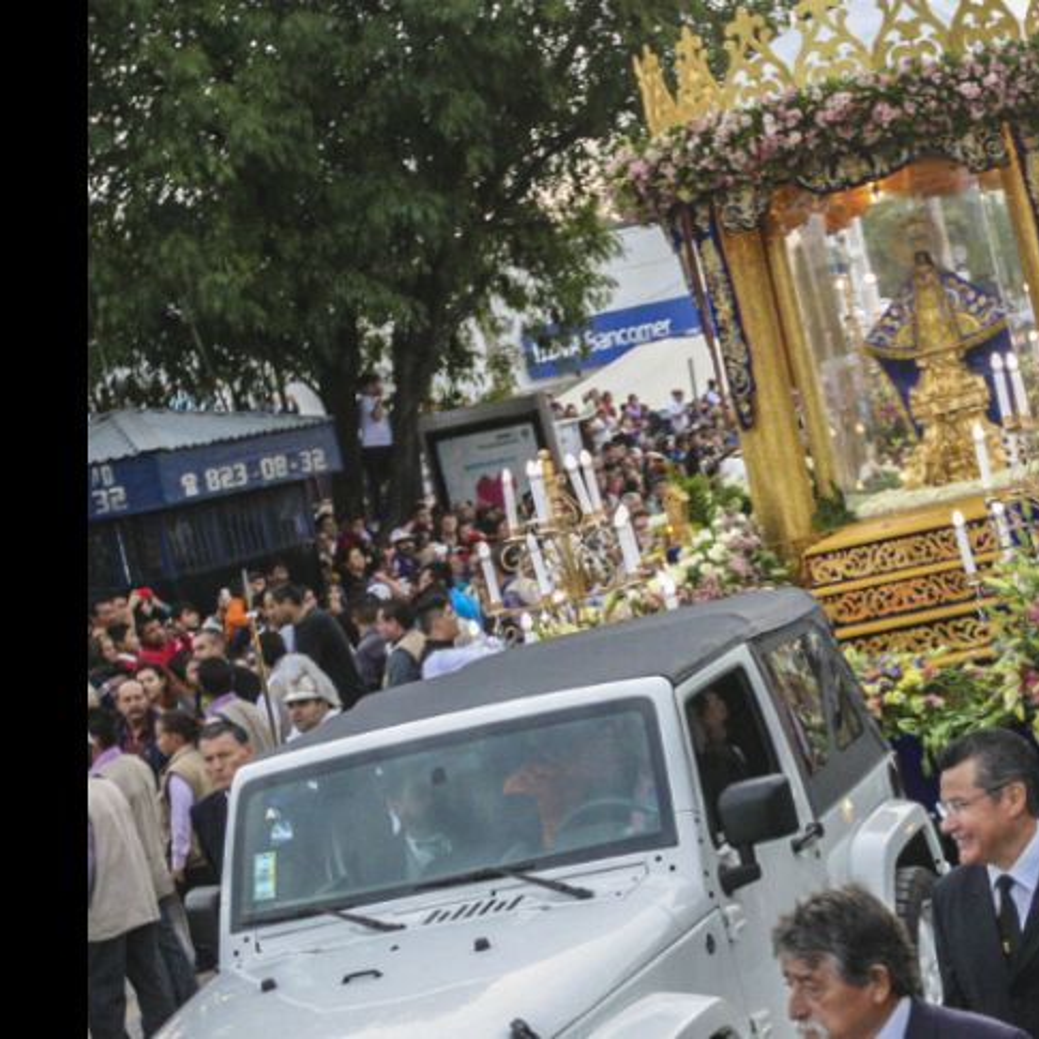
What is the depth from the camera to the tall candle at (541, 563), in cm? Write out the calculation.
Edge pixels: (530, 532), (549, 594)
Real size parallel to the image plane: about 36.4 cm
Size in pixels = sqrt((549 - 530)^2 + (594 - 532)^2) = 65 px
Focal length: about 2420 px
Distance = focal length * real size / size in pixels = 2420 * 36.4 / 65 = 1355.2 cm
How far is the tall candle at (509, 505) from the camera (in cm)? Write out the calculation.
Edge pixels: (504, 467), (514, 534)
Real size parallel to the image plane: about 37.1 cm
Size in pixels = sqrt((514 - 504)^2 + (534 - 467)^2) = 68 px
Distance = focal length * real size / size in pixels = 2420 * 37.1 / 68 = 1320.3 cm
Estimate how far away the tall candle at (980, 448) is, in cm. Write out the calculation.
Edge pixels: (976, 419), (988, 485)
Real size parallel to the image plane: about 35.8 cm
Size in pixels = sqrt((988 - 976)^2 + (485 - 419)^2) = 67 px
Distance = focal length * real size / size in pixels = 2420 * 35.8 / 67 = 1293.1 cm
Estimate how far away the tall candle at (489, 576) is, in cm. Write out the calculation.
Edge pixels: (480, 540), (498, 604)
Real size parallel to the image plane: about 37.8 cm
Size in pixels = sqrt((498 - 480)^2 + (604 - 540)^2) = 66 px
Distance = focal length * real size / size in pixels = 2420 * 37.8 / 66 = 1386.0 cm
